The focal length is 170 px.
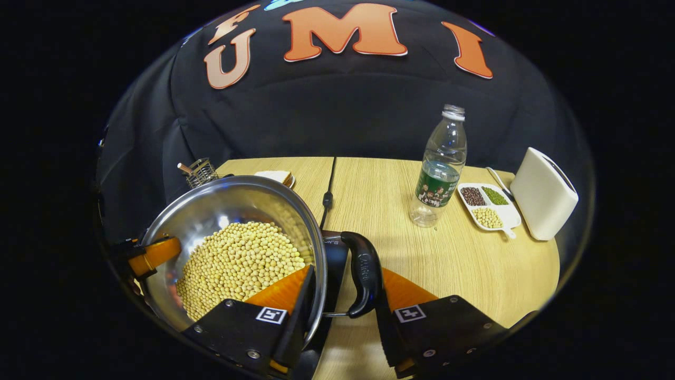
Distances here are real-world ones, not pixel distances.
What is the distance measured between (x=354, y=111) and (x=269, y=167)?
1.074ft

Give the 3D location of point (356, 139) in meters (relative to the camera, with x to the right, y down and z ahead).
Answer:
(0.057, -0.201, 0.521)

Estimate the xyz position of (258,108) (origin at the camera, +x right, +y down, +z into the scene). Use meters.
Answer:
(-0.254, -0.307, 0.432)

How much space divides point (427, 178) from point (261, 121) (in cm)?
51.6

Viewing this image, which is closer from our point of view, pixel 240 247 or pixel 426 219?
pixel 240 247

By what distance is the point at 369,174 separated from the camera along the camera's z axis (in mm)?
424

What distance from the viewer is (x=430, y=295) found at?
0.073 meters

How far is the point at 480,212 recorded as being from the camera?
0.841 feet

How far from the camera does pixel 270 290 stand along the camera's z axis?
8.9 centimetres

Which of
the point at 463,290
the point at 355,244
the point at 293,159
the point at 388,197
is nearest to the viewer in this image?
the point at 355,244

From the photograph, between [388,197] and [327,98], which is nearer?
[388,197]

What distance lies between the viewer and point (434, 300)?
0.200ft

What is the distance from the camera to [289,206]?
16.5 centimetres

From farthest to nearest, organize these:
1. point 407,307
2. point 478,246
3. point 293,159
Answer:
1. point 293,159
2. point 478,246
3. point 407,307

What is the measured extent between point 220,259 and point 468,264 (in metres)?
0.372

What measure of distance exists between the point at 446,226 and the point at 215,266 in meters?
0.382

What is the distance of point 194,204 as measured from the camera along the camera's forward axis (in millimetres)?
183

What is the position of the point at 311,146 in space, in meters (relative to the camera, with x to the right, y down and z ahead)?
(-0.092, -0.182, 0.550)

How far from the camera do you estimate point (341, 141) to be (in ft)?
1.740

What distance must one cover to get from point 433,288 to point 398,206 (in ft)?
0.630

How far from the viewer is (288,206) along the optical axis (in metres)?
0.167

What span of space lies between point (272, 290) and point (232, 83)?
63.9 cm

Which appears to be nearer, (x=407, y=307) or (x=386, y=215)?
(x=407, y=307)
